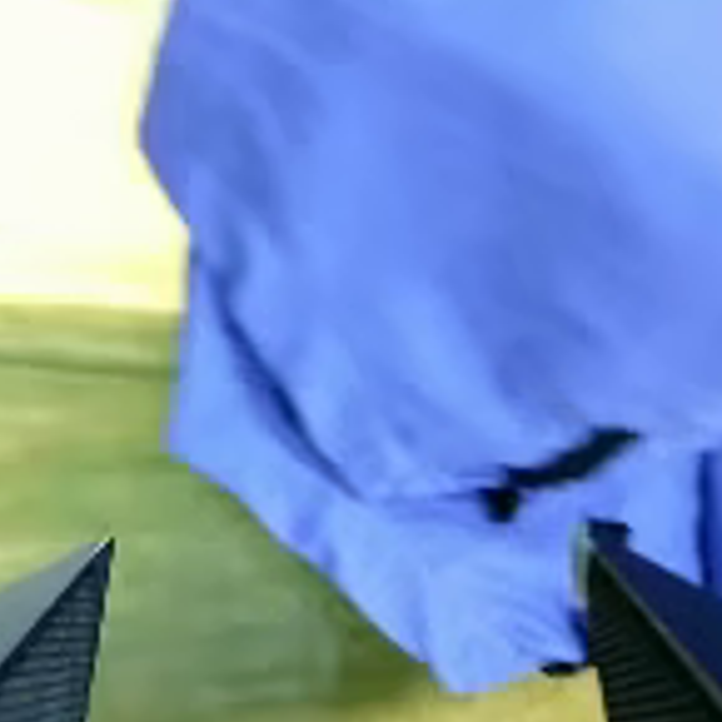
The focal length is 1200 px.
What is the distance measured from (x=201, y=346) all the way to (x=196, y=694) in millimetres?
87

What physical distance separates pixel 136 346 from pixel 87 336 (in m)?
0.013

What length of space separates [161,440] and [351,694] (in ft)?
0.306

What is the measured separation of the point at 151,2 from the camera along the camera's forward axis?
10.71 inches

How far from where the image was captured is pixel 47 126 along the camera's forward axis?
0.846 ft

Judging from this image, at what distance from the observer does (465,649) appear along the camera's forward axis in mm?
323

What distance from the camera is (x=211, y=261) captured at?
0.923 ft

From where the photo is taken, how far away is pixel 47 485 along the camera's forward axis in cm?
26.5

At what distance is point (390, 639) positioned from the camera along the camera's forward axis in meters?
0.327

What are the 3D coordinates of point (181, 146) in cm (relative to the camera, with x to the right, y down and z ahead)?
(-4.1, -4.9, 27.5)

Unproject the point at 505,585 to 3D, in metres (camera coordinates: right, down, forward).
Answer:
(0.039, 0.061, 0.326)

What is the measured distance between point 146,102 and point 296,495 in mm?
100

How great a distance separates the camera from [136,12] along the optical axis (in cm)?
27.0

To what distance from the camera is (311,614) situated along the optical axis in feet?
1.020

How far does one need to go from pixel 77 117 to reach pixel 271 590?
126mm

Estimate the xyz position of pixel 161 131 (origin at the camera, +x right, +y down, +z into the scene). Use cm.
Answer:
(-4.5, -5.2, 27.3)

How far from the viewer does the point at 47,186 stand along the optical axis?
0.258m

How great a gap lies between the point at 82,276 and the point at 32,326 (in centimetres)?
1.6
